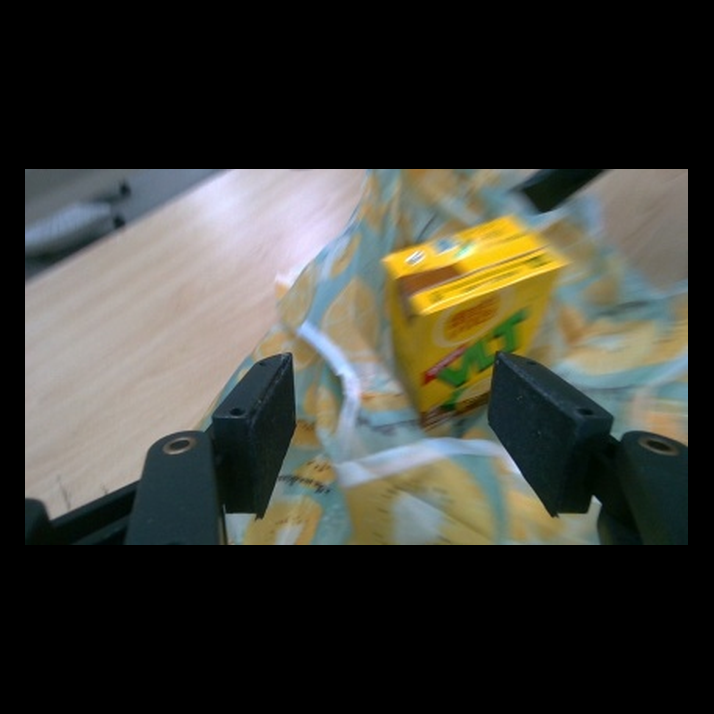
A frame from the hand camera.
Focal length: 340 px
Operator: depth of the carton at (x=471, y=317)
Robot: 14.7 centimetres, roughly.
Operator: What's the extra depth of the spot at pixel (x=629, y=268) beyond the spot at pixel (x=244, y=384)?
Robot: 18.1 centimetres behind.
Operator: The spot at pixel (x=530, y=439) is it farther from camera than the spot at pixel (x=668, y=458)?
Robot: yes
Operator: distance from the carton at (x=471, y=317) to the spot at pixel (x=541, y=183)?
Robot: Straight line: 11.7 centimetres.
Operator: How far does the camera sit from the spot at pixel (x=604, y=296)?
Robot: 25.0 centimetres, roughly.
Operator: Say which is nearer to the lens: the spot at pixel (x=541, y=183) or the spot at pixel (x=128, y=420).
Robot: Pretty sure it's the spot at pixel (x=541, y=183).
